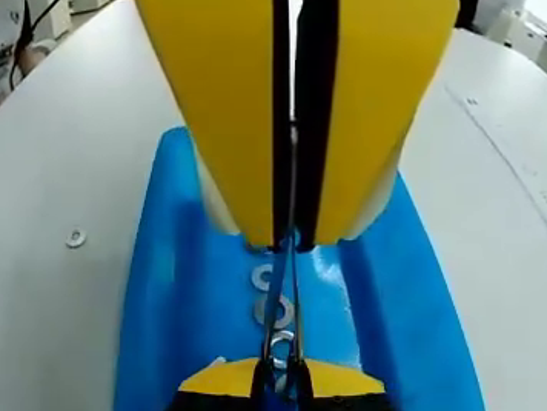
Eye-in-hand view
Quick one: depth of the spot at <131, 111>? Somewhere near 26.4 centimetres.
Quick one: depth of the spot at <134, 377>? Somewhere near 8.8 centimetres.
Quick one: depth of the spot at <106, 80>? Somewhere near 30.6 centimetres.
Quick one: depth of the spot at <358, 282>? Somewhere near 16.7 centimetres.
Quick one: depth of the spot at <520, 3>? Somewhere near 253.2 centimetres.
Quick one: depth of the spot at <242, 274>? Somewhere near 16.5 centimetres.
